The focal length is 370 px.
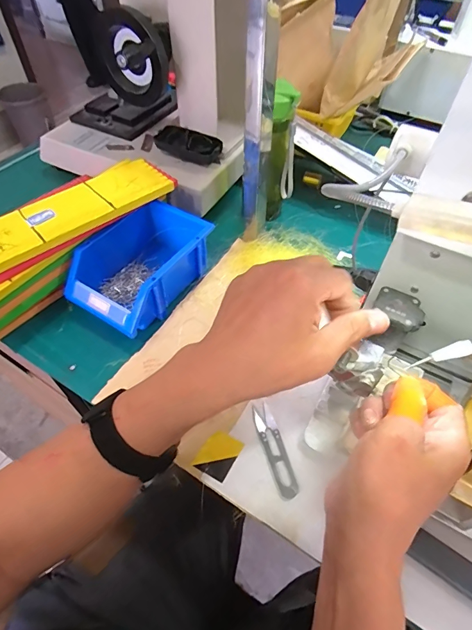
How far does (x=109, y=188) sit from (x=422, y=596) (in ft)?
1.895

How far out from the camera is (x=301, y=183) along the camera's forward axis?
0.690m

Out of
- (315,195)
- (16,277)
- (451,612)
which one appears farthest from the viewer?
(315,195)

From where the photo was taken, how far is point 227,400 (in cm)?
24.9

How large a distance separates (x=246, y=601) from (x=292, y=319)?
543 mm

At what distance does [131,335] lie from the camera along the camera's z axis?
1.533 feet

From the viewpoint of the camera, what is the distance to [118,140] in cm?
69.1

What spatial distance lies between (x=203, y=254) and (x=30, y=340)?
25.7cm

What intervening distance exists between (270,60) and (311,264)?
258 mm

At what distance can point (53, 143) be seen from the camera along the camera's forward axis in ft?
2.389

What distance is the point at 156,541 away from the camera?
1.625 feet

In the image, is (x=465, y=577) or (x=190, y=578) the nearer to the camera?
(x=465, y=577)

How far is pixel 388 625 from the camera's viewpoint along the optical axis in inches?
8.50

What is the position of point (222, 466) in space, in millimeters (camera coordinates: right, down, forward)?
(-14, 159, 392)

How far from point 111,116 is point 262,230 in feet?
1.324

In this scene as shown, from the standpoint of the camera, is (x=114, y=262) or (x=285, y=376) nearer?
(x=285, y=376)

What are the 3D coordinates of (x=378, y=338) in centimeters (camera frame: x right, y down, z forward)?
(14.8, 2.4, 38.8)

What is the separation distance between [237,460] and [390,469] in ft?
0.656

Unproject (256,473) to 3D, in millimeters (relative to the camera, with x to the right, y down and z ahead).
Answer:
(22, 164, 387)

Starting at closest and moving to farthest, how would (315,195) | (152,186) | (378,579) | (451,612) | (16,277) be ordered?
(378,579), (451,612), (16,277), (152,186), (315,195)

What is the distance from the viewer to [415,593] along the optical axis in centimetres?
33.2

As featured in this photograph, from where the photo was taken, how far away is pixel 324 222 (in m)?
0.634

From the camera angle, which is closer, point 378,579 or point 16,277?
point 378,579
